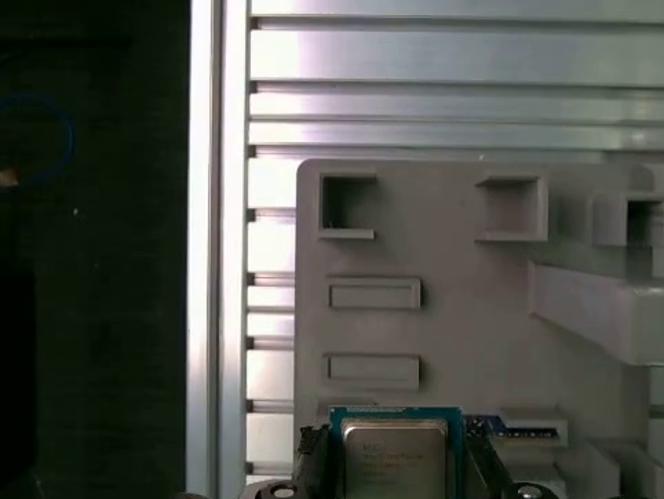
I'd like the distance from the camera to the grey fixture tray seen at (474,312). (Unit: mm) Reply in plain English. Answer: Looks like 328 millimetres.
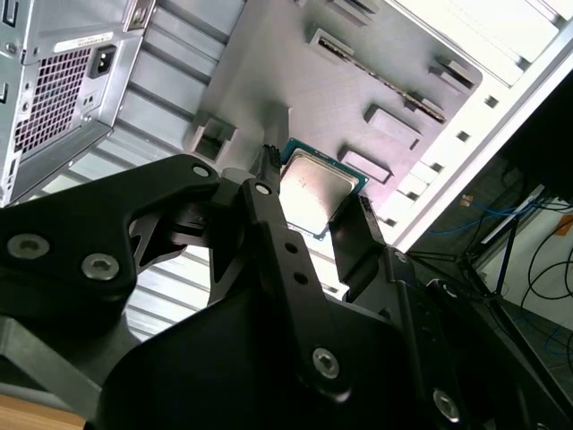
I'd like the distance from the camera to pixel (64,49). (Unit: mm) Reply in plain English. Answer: Looks like 187 millimetres.
